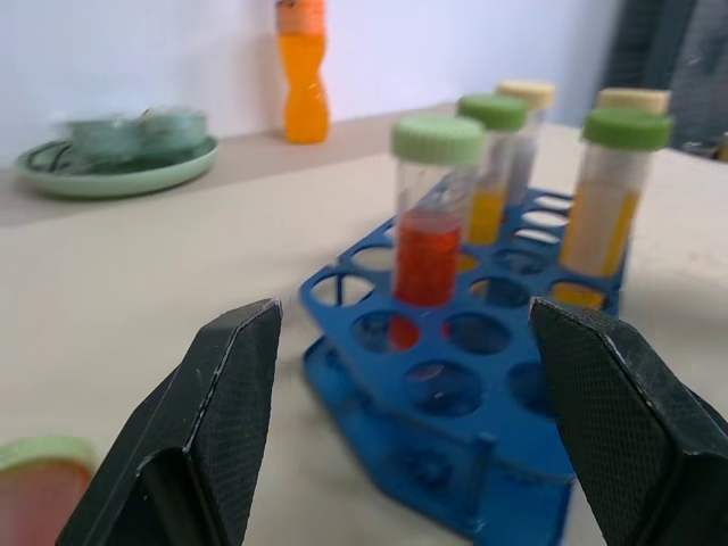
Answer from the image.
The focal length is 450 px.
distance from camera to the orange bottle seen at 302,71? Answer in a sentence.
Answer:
The orange bottle seen at 302,71 sits about 22.5 in away.
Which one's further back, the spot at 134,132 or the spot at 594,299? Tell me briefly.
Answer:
the spot at 134,132
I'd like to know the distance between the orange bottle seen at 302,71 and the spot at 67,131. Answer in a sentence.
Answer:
They're about 11.0 in apart.
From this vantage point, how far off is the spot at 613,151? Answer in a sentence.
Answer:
The depth is 7.6 in.
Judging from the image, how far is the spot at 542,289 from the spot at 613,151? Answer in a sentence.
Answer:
The distance is about 2.7 in.
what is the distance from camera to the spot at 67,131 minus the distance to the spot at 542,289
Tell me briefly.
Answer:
Around 9.3 in, I think.
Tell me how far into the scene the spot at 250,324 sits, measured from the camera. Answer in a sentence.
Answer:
I'd estimate 3.2 in.
